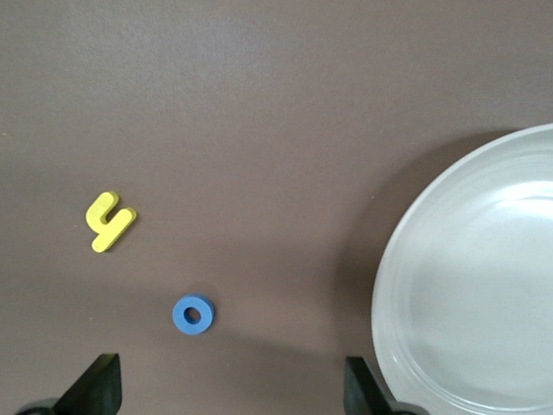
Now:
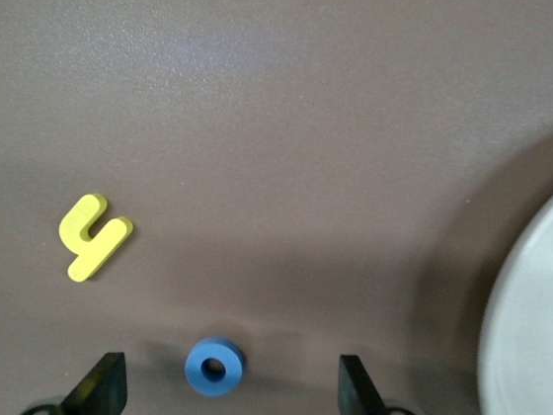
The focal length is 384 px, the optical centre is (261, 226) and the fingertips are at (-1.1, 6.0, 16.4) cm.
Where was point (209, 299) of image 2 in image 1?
[190, 266]
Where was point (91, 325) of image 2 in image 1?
[108, 283]
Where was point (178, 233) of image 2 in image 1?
[168, 219]
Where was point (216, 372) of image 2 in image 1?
[194, 317]
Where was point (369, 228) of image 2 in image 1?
[301, 219]
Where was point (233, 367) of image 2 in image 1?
[206, 314]
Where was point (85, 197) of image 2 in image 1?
[103, 193]
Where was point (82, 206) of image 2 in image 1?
[101, 200]
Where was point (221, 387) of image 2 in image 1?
[197, 328]
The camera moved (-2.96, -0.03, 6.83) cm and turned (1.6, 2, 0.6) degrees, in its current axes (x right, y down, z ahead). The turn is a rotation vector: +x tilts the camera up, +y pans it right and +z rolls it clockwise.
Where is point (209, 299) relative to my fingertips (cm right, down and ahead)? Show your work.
Same point in image 1: (190, 266)
Lens distortion: small
Without the rotation = (190, 266) rotated by (-1.6, -2, -0.6) degrees = (176, 278)
Disparity in x = 176 - 209 = -33 px
Pixels from centre = 176 - 261 = -85 px
Depth = (focal length * move right - pixels from centre * move ahead) / disparity = (384 * (-2.96) - (-85) * 6.83) / (-33) = (-1136.64 - (-580.55)) / (-33) = -556.09 / (-33) = 16.9 cm
Right of the camera = (x - centre x) * depth / focal length = (209 - 261) * 16.9 / 384 = -2.3 cm
Down from the camera = (y - centre y) * depth / focal length = (299 - 226) * 16.9 / 384 = 3.2 cm
Offset = (right, down, depth) - fingertips = (-2.3, 3.2, 16.9) - (-1.1, 6.0, 16.4) = (-1.2, -2.8, 0.5) cm
Between the fingers? no
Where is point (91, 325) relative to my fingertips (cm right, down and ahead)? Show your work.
Same point in image 1: (108, 283)
Lens distortion: small
Without the rotation = (108, 283) rotated by (-1.6, -2, -0.6) degrees = (92, 297)
Disparity in y = 297 - 325 = -28 px
Pixels from centre = 297 - 226 = 71 px
Depth = (focal length * move down - pixels from centre * move ahead) / disparity = (384 * (-0.03) - 71 * 6.83) / (-28) = (-11.52 - 484.93) / (-28) = -496.45 / (-28) = 17.7 cm
Right of the camera = (x - centre x) * depth / focal length = (91 - 261) * 17.7 / 384 = -7.8 cm
Down from the camera = (y - centre y) * depth / focal length = (325 - 226) * 17.7 / 384 = 4.6 cm
Offset = (right, down, depth) - fingertips = (-7.8, 4.6, 17.7) - (-1.1, 6.0, 16.4) = (-6.7, -1.4, 1.3) cm
Between the fingers? no
